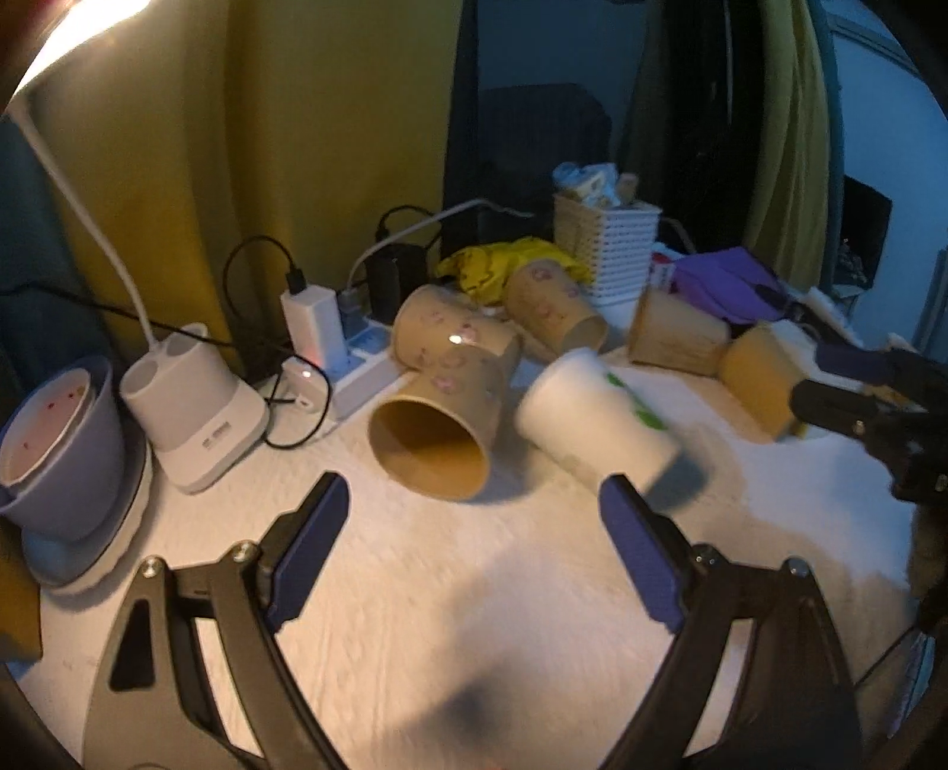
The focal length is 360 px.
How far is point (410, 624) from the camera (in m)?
0.147
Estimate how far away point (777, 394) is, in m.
0.208
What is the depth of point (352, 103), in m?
0.206
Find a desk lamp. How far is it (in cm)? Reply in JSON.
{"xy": [199, 415], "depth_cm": 22.1}
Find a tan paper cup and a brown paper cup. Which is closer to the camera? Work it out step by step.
Tan paper cup: at (432, 434), depth ≈ 23.5 cm
Brown paper cup: at (544, 300), depth ≈ 29.5 cm
Compare the depths: 23.5 < 29.5
Closer: tan paper cup
